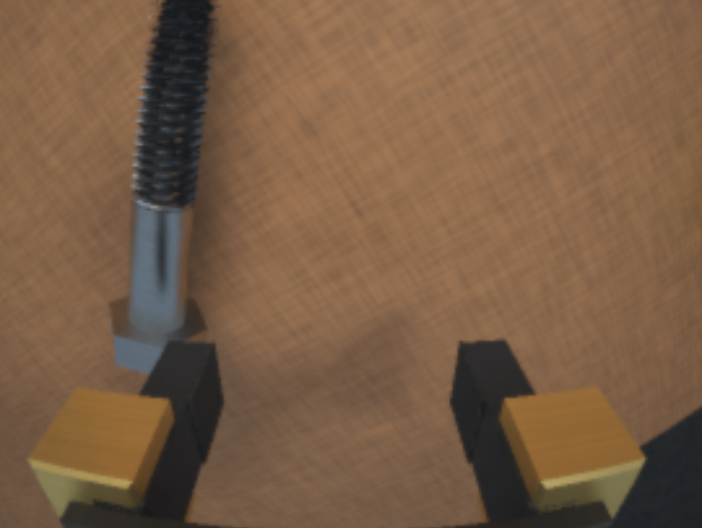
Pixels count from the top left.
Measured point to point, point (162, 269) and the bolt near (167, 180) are 27 mm apart.
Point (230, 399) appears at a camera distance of 186 mm.
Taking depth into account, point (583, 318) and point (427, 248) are 72 mm apart.
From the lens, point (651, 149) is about 140 mm away.
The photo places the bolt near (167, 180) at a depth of 121 mm.
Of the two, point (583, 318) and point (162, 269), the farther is point (583, 318).
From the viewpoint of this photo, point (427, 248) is 155 mm away.
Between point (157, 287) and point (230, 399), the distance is 71 mm.
